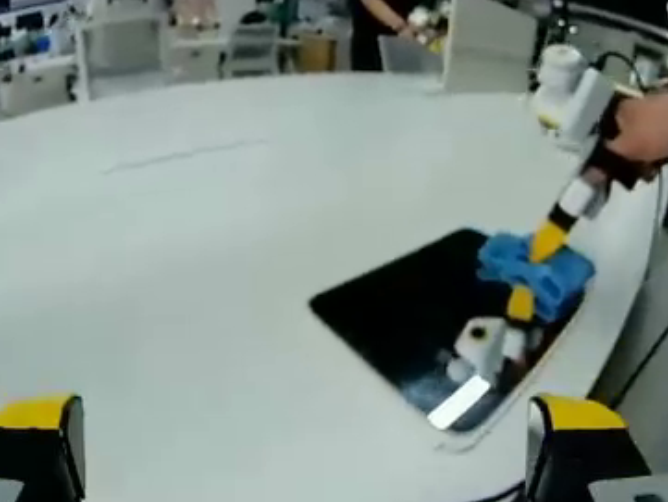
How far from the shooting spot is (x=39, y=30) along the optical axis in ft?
10.783

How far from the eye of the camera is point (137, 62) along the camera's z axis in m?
1.586

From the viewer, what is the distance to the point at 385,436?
0.712 ft

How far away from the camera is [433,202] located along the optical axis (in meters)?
0.486

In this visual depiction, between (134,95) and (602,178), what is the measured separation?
1.088 metres

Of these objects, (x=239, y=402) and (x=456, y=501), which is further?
(x=239, y=402)

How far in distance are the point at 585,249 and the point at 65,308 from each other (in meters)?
0.566

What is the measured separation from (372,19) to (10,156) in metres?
1.611

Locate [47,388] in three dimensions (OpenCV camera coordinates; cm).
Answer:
(-19.3, 9.9, 20.5)

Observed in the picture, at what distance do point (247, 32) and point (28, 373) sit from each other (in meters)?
3.305

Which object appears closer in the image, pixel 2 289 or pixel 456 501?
pixel 456 501

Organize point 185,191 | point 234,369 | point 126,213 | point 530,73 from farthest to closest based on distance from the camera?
point 530,73 > point 185,191 > point 126,213 > point 234,369

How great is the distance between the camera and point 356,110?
88.3 centimetres

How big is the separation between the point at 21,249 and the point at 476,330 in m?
0.453

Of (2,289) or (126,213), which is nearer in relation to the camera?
(2,289)

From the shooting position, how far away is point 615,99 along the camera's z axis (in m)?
0.269

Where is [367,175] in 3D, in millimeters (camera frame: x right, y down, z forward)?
(48, -106, 545)

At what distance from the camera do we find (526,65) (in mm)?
1436

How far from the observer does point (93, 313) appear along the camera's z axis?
0.888 feet

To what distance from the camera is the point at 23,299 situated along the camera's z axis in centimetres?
26.7

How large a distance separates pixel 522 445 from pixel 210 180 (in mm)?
454

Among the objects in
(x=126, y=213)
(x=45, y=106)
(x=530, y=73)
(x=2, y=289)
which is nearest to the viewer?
(x=2, y=289)

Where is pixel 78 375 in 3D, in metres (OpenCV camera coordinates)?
(-0.173, 0.090, 0.220)
